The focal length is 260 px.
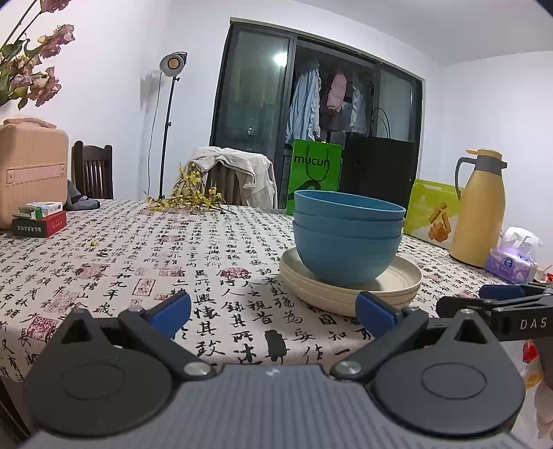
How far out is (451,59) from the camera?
7.660 feet

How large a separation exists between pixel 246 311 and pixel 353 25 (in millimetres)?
3214

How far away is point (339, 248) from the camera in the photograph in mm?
292

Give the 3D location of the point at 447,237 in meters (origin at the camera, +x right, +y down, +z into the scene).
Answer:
(0.561, 0.023, 0.705)

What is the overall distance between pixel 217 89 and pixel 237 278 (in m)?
2.243

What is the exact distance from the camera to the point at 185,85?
6.371 feet

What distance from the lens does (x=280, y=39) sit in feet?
7.060

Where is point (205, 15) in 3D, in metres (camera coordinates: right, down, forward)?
(-0.671, -2.109, 1.818)

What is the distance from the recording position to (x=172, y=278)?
342mm

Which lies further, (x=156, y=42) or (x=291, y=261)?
(x=156, y=42)

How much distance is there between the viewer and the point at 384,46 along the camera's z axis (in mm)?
2306

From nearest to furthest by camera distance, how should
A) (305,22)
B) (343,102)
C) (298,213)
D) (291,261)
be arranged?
1. (298,213)
2. (291,261)
3. (305,22)
4. (343,102)

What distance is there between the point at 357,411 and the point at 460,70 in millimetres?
3928

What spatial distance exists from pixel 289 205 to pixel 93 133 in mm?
1094

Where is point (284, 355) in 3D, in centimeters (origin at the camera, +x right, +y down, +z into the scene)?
(0.9, 11.7, 22.1)

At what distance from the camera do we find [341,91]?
9.393 feet

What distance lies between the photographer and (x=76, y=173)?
0.880 meters

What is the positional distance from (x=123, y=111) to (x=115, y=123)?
0.175m

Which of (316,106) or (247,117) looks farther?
(316,106)

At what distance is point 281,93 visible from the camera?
91.34 inches

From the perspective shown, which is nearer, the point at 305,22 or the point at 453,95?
the point at 305,22

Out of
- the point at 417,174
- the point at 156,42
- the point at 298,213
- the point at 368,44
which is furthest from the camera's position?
the point at 417,174

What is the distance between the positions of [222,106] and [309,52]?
4.534 ft
